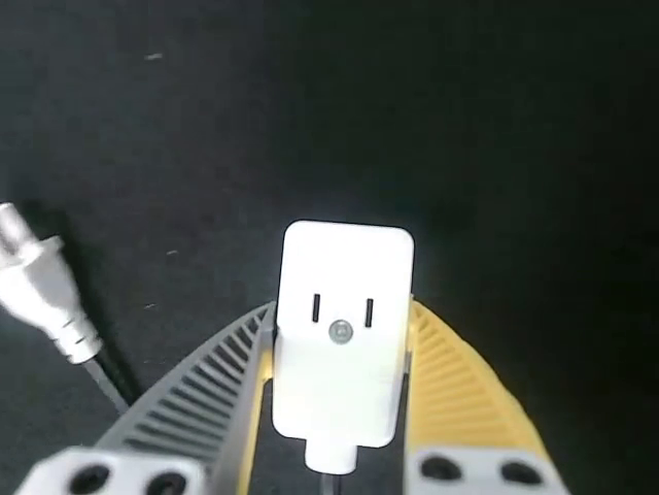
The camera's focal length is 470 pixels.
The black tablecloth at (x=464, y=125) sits 128mm from the camera.
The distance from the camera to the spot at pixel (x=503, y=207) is 136mm.
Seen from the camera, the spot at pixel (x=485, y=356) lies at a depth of 157mm.
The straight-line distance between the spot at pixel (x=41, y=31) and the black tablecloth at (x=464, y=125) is 114mm.
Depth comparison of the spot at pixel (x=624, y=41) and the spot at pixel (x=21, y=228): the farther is the spot at pixel (x=21, y=228).
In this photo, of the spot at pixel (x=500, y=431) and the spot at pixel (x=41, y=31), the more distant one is the spot at pixel (x=41, y=31).
